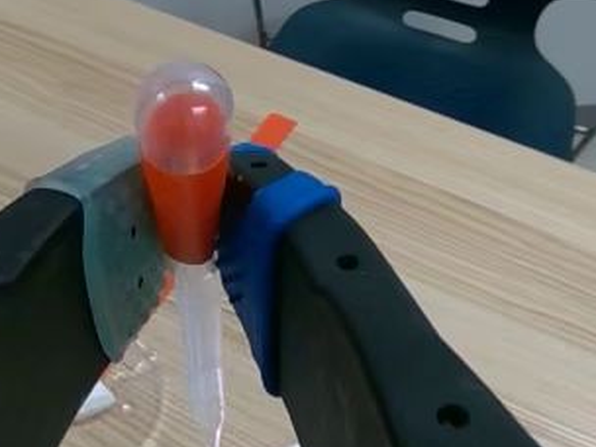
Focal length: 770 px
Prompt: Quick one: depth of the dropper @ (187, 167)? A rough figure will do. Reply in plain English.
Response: The dropper @ (187, 167) sits 10 centimeters from the camera.

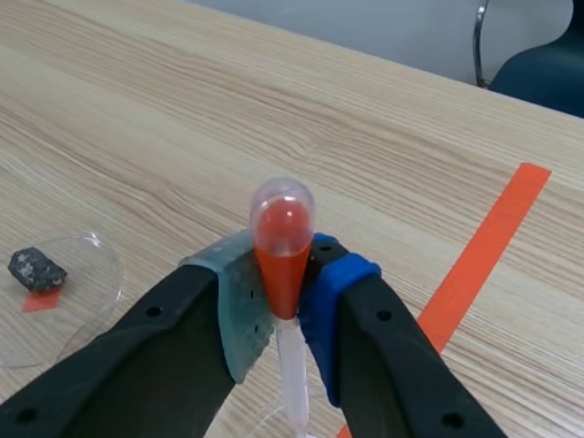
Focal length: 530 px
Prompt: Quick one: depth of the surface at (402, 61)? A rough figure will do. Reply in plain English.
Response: The surface at (402, 61) sits 106 centimeters from the camera.

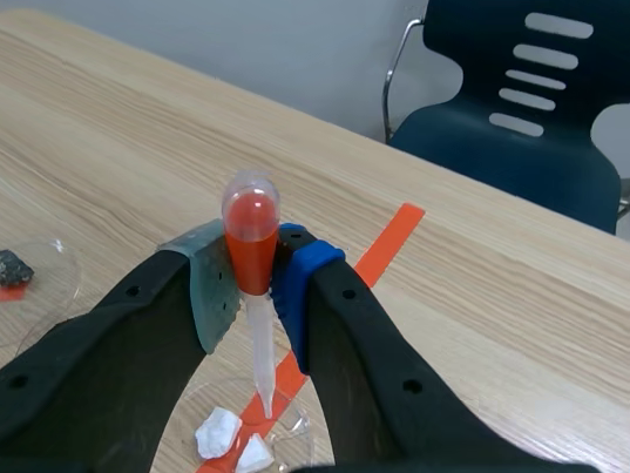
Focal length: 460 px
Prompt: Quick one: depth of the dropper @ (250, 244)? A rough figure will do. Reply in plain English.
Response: The dropper @ (250, 244) sits 10 centimeters from the camera.

